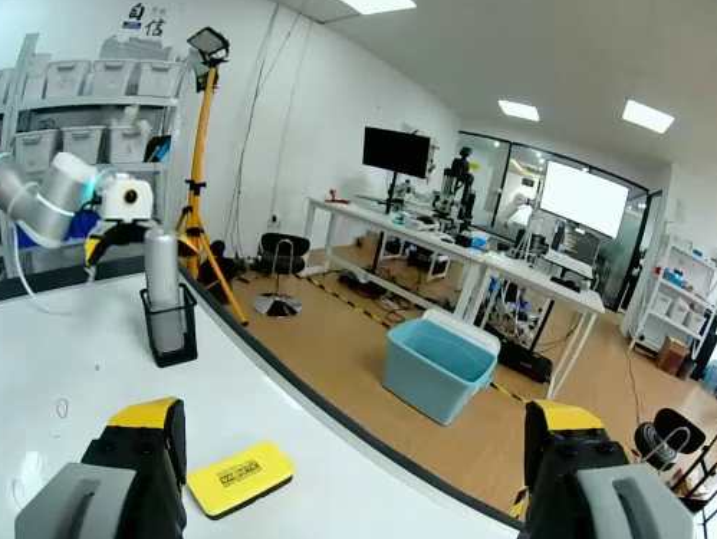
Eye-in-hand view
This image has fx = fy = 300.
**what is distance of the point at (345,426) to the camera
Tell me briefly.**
Somewhere near 0.36 m.

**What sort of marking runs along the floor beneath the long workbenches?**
There is a line of black and yellow striped tape on the floor.

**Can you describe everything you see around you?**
I'm over a white tabletop in a bright lab or workshop, with a yellow block-shaped item in front of me and a grey cylinder in a black holder near another robot arm. Beyond the table are white workbenches with screens and equipment, a light blue bin on the floor and a yellow tripod by the wall. Shelves of storage bins stand on the left, and another shelf is on the far right.

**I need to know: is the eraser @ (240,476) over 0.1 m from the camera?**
Yes

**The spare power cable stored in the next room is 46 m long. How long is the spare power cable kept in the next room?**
The spare power cable is 46 m long.

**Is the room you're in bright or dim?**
The room is bright, with several lit panels on the ceiling.

